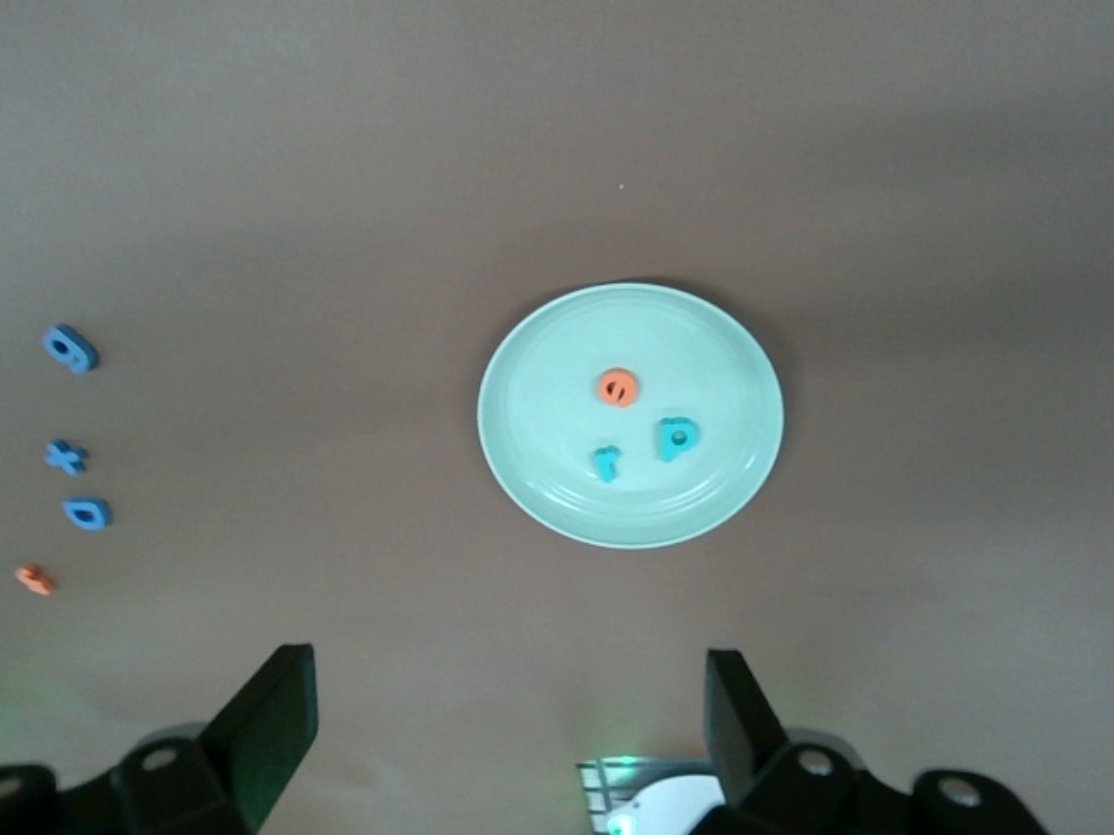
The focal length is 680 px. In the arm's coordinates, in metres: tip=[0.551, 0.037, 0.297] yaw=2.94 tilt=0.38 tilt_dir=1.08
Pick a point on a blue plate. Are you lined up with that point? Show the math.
Blue plate: at (690, 451)
Going straight down, the gripper lands at: (591, 302)
Offset right in the picture ~ 0.070 m
Offset up in the picture ~ -0.108 m
Picture right, in the arm's axes = (cos(yaw), sin(yaw)) = (cos(2.94), sin(2.94)) = (-0.980, 0.200)
Picture up, in the arm's axes = (-sin(yaw), cos(yaw)) = (-0.200, -0.980)
Move = offset right * picture right + offset up * picture up = 0.070 * (-0.980, 0.200) + (-0.108) * (-0.200, -0.980) = (-0.047, 0.120) m
Target = tip + move = (0.551, 0.037) + (-0.047, 0.120) = (0.504, 0.157) m
Distance to move = sqrt((-0.047)**2 + 0.120**2) = 0.129 m
Lined up (within 0.02 m)? 0.129 >= 0.02, so no
